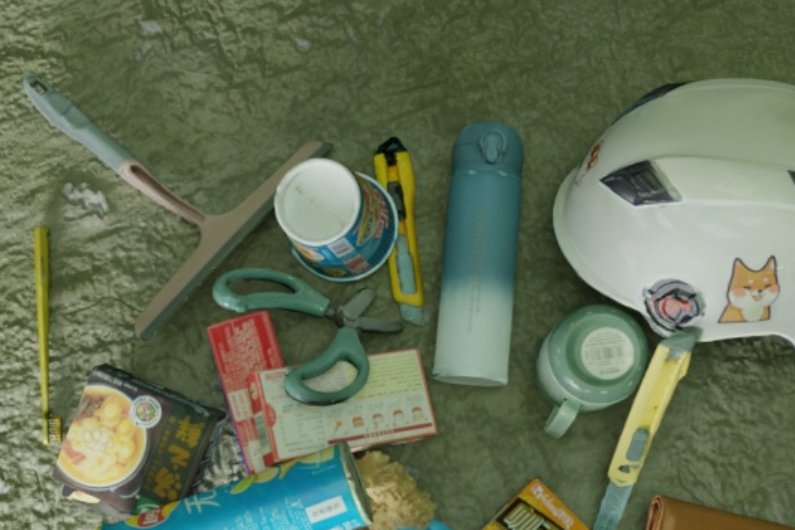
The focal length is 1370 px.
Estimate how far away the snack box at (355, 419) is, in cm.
113.4
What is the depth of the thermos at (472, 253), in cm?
116.0
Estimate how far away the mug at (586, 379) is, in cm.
113.1
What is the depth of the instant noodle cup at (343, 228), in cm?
113.6
